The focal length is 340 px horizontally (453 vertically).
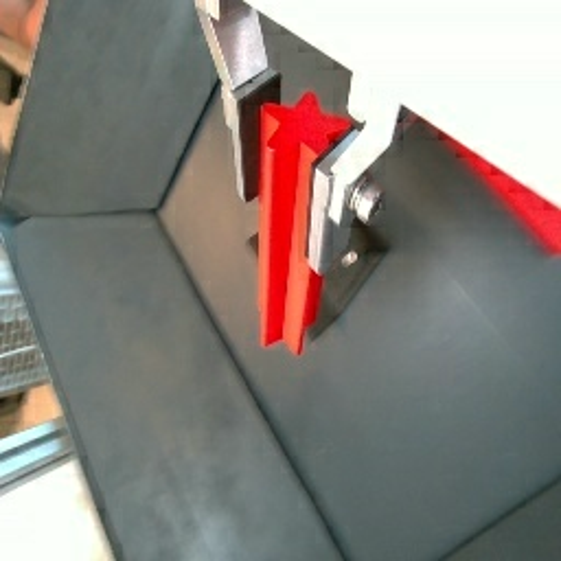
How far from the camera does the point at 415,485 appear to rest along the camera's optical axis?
354 millimetres

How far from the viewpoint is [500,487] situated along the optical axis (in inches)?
12.35

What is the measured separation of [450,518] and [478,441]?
2.65 inches

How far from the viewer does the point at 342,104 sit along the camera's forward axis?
1.246 feet

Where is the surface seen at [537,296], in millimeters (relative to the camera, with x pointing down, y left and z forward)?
(11, -229, 294)

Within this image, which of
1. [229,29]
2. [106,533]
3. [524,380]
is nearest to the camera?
[229,29]

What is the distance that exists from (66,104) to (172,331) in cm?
28.0

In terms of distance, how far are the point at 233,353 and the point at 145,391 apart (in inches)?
4.72

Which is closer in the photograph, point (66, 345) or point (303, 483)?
point (303, 483)

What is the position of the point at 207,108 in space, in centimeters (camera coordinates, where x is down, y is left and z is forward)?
(-18.3, 9.5, 48.4)

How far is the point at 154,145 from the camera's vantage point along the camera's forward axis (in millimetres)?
499

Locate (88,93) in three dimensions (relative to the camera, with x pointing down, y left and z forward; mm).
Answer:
(-194, 256, 467)

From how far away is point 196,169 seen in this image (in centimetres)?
49.9

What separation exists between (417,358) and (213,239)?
11.41 inches

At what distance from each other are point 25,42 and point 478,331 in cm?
178.0

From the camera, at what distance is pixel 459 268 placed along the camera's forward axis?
0.33 metres

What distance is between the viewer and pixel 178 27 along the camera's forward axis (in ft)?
1.43

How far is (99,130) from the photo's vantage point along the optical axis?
0.49 m

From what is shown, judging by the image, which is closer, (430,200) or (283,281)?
(283,281)

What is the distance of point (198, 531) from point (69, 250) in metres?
0.36

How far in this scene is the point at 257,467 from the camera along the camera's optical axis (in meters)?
0.42

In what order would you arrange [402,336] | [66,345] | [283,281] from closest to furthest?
[283,281], [402,336], [66,345]

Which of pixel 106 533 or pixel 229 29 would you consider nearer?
pixel 229 29
